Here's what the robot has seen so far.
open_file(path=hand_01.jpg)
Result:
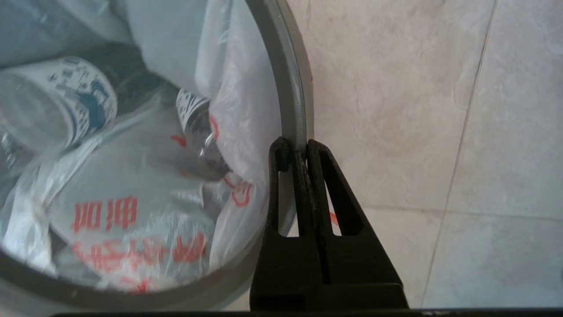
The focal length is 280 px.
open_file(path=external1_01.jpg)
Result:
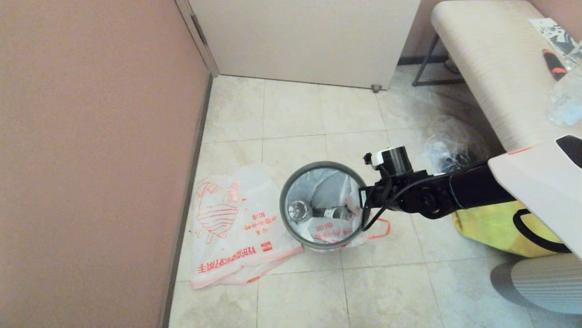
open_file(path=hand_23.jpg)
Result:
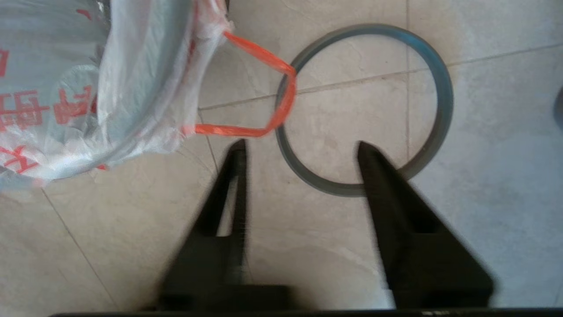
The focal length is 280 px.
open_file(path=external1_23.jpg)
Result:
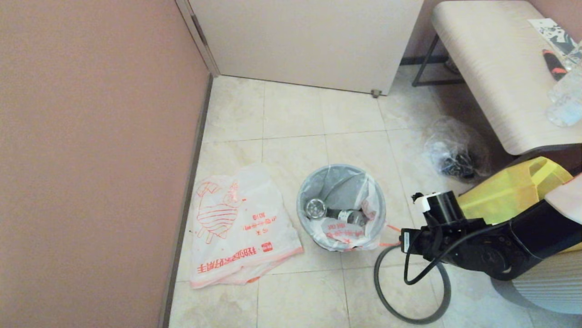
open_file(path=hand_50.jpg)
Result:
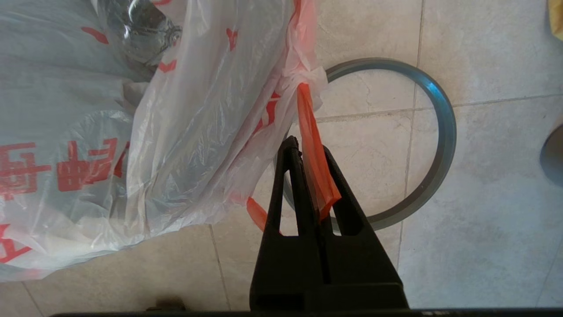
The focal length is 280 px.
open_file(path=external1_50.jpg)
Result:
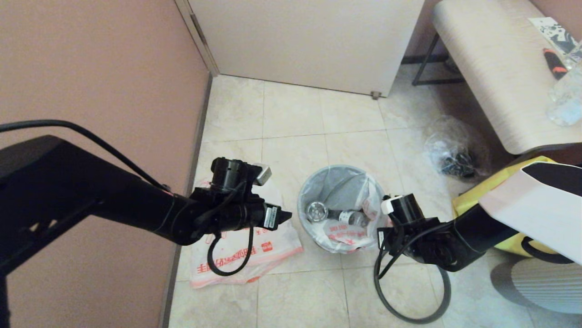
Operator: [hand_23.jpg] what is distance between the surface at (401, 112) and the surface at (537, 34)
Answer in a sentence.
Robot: The surface at (401, 112) and the surface at (537, 34) are 19.2 cm apart.
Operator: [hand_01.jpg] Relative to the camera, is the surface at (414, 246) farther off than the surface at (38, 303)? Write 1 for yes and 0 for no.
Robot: 1
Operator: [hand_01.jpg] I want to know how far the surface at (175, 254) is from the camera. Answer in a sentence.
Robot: In camera coordinates, the surface at (175, 254) has a depth of 16.5 cm.
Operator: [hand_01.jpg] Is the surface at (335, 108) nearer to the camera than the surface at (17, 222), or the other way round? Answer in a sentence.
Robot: In the depth comparison of the surface at (17, 222) and the surface at (335, 108), the closer one is the surface at (17, 222).
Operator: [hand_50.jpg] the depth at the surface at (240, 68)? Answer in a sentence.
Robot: The camera's distance to the surface at (240, 68) comes out to 9.0 cm.
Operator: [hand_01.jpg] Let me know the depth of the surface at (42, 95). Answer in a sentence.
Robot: From where the picture was taken, the surface at (42, 95) is about 17.2 cm away.
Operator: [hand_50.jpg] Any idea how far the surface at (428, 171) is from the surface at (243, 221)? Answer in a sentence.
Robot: From the surface at (428, 171) to the surface at (243, 221) it is 29.2 cm.
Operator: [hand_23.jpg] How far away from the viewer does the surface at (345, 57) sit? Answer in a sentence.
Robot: The surface at (345, 57) appears at a camera distance of 38.7 cm.
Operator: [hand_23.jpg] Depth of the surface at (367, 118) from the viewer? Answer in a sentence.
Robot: Measured from the camera, the surface at (367, 118) is 42.0 cm away.
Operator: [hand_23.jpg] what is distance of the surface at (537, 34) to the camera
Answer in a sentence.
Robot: Along the camera's viewing axis, the surface at (537, 34) is 36.6 cm out.
